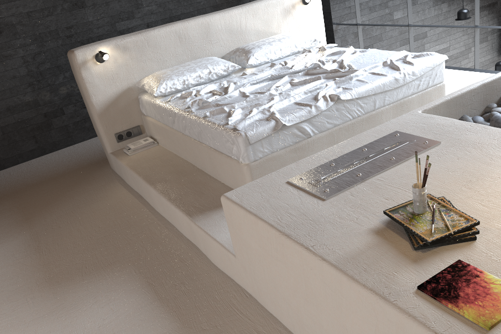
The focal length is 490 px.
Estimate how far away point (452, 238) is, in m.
1.75
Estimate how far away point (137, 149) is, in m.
4.37
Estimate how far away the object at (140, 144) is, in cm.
437.1
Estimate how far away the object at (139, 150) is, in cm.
437.7
